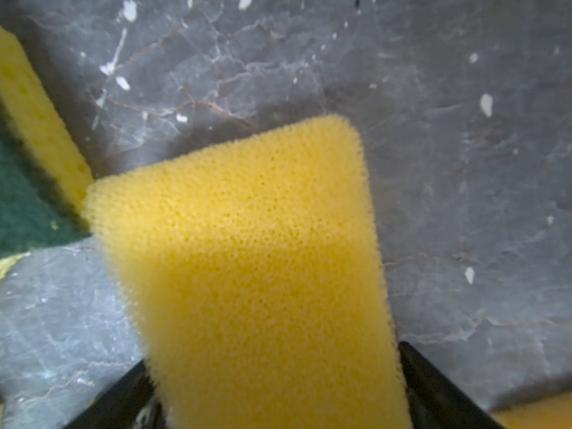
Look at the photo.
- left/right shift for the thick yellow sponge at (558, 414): Right by 0.107 meters
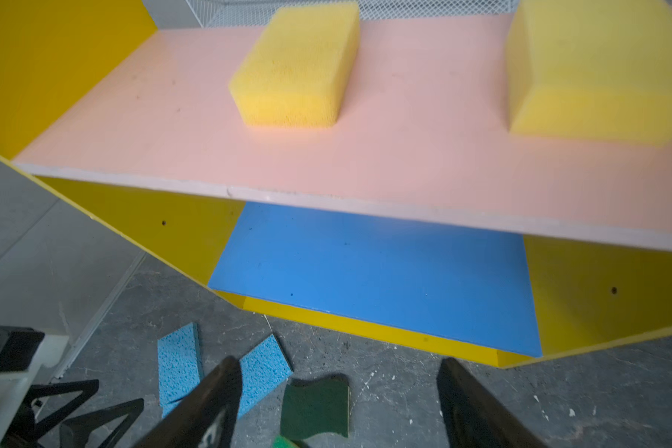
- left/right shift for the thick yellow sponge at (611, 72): Right by 0.125 meters
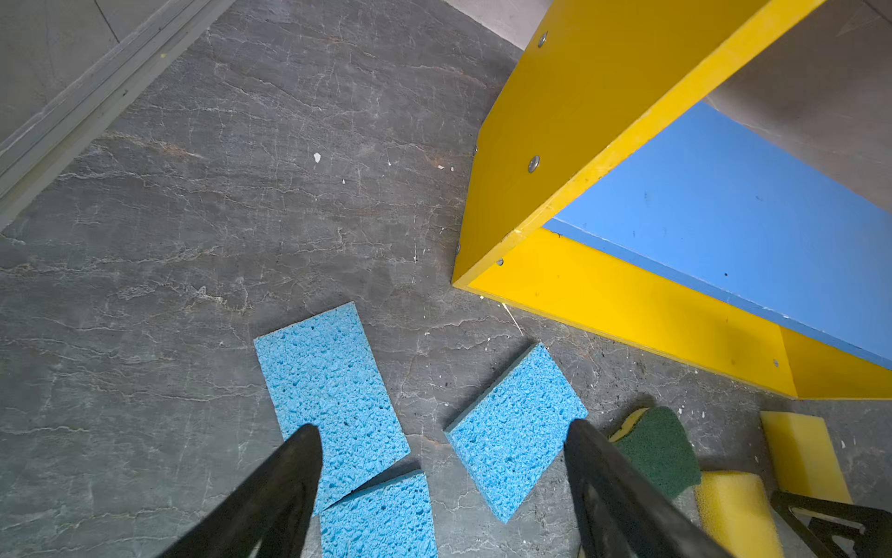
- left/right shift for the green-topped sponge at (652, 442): Right by 0.199 meters
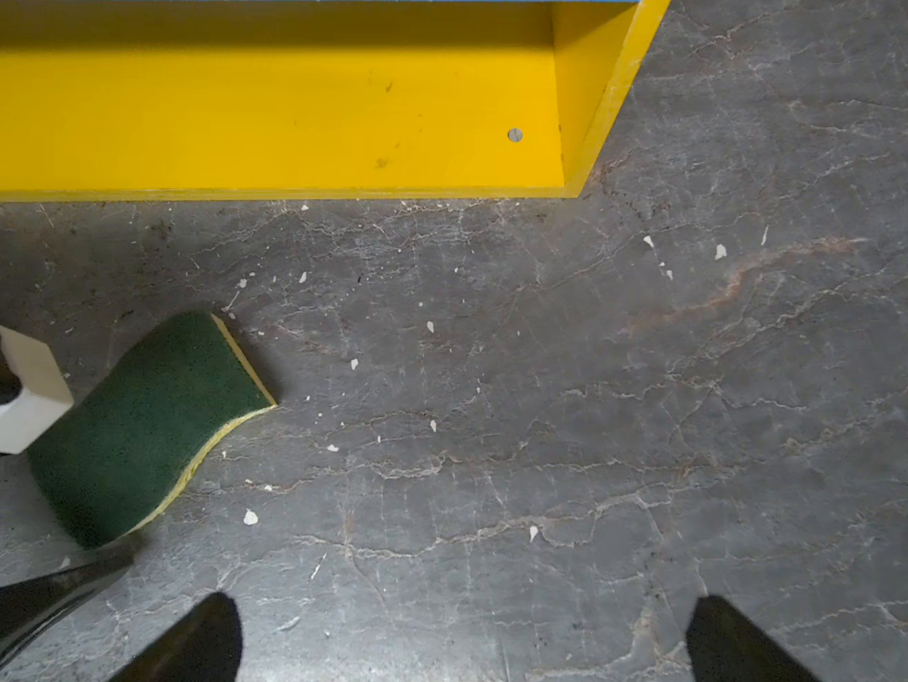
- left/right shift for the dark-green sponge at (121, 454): Left by 0.192 meters
